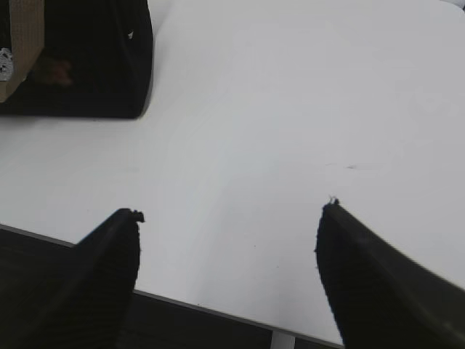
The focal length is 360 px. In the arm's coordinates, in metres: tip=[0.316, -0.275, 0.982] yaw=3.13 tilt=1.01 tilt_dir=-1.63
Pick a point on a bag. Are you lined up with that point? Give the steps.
Bag: pixel (102, 38)
Where the gripper would land if it went straight down: (209, 331)
Error right in the image ≈ -0.104 m
Error up in the image ≈ 0.231 m
Image right, in the arm's axes = (cos(yaw), sin(yaw)) = (cos(3.13), sin(3.13)) = (-1.000, 0.012)
Image up, in the arm's axes = (-sin(yaw), cos(yaw)) = (-0.012, -1.000)
Move = error right · image right + error up · image up = -0.104 · (-1.000, 0.012) + 0.231 · (-0.012, -1.000) = (0.101, -0.232) m
New position = tip + move = (0.316, -0.275) + (0.101, -0.232) = (0.417, -0.507) m
Length of the move = √(0.101² + (-0.232)²) = 0.253 m
Lined up (within 0.02 m)? 0.253 ≥ 0.02, so no
